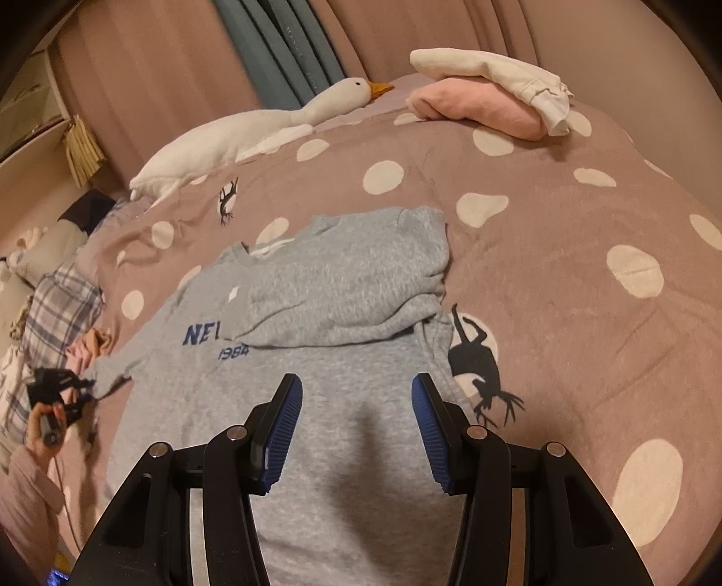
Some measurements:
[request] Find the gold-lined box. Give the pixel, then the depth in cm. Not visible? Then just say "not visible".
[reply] not visible
[request] Where in the image can you see a white goose plush? Not visible? Then just say "not visible".
[reply] (x=253, y=131)
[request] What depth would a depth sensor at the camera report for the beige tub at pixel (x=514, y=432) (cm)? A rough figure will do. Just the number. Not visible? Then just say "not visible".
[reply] not visible
[request] At which pixel can you see the dotted mauve bedcover, and how far away, in cm? Not visible? Then just say "not visible".
[reply] (x=563, y=252), 21 cm
[request] Find a small grey sweatshirt. Give the pixel, then the depth in cm. Not visible? Then just say "not visible".
[reply] (x=315, y=383), 21 cm
